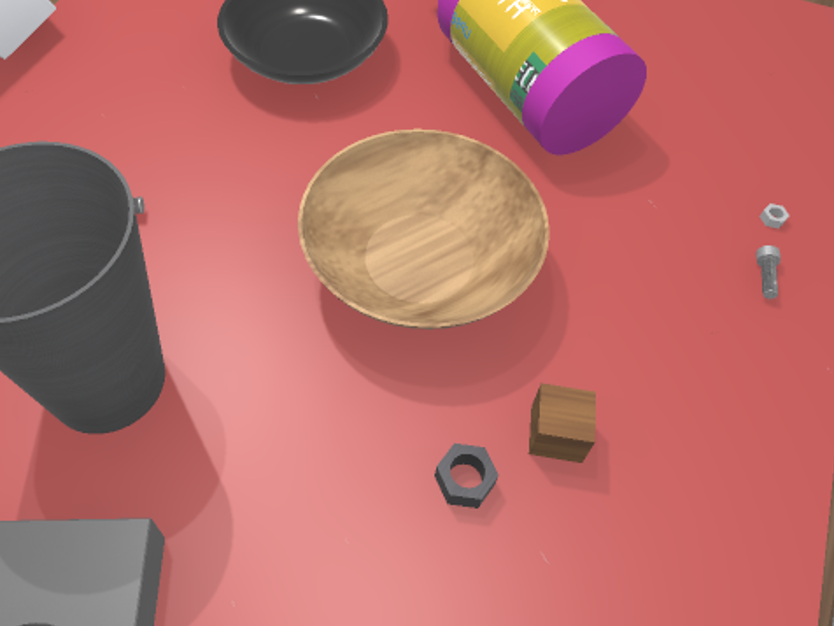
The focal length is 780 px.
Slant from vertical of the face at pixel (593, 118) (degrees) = 0
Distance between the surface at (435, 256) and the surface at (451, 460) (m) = 0.094
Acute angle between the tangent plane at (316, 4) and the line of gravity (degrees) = 48
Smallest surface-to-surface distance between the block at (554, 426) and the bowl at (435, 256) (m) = 0.031
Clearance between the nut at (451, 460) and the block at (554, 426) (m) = 0.017
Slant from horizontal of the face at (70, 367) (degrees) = 84
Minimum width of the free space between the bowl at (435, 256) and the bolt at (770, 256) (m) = 0.098
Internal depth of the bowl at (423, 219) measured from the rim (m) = 0.027
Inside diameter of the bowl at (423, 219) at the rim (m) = 0.099
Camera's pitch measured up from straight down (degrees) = 32
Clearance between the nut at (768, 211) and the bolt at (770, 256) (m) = 0.018
